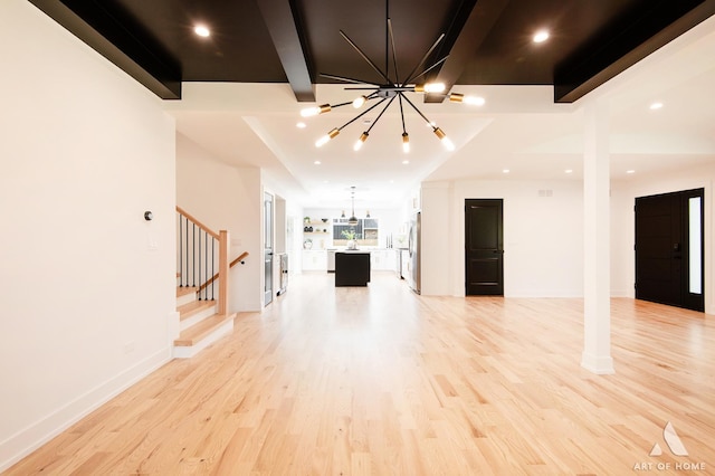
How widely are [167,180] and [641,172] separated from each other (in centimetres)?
836

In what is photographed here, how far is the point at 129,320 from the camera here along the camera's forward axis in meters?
3.08

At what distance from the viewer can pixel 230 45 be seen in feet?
9.61

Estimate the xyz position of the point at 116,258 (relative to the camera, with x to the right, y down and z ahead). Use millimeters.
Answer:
(-2018, 173, 2922)

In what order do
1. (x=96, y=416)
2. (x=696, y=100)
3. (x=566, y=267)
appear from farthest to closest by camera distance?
(x=566, y=267), (x=696, y=100), (x=96, y=416)

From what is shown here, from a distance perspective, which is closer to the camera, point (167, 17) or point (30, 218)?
point (30, 218)

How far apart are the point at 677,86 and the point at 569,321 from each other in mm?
3396

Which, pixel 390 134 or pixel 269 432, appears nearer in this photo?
pixel 269 432

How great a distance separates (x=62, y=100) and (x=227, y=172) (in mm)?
3850

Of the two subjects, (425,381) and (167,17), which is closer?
(167,17)

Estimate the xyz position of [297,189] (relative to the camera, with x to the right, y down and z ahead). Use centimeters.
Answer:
(-155, -126, 905)

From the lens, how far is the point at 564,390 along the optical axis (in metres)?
2.91

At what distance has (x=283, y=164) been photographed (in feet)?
20.0

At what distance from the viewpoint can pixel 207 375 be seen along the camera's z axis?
3.25 meters

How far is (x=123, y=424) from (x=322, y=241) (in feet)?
40.7

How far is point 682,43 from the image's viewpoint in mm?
2484

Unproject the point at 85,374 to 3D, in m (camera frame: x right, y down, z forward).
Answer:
(-1.99, 1.00, 2.55)

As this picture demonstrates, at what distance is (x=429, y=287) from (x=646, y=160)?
181 inches

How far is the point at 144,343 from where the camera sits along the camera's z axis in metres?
3.30

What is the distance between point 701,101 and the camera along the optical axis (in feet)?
12.9

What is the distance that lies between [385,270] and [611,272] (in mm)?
7780

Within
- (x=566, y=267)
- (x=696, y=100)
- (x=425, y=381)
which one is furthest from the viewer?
(x=566, y=267)

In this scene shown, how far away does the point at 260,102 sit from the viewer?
360cm
